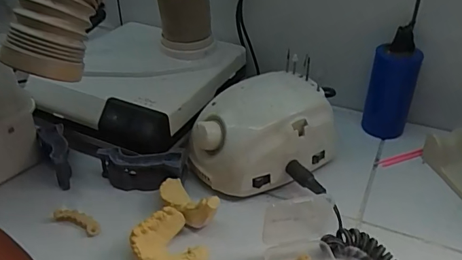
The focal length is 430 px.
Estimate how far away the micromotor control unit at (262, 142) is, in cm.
45.6
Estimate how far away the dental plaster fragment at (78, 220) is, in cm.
40.5
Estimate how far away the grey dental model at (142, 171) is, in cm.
44.5
